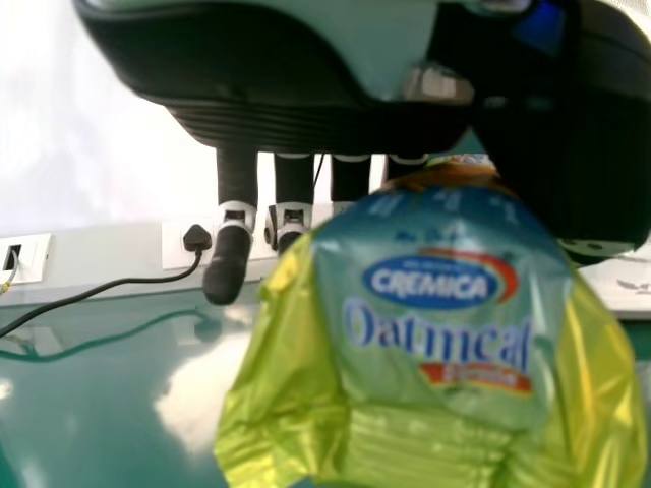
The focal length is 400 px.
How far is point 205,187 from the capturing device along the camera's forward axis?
57.2cm
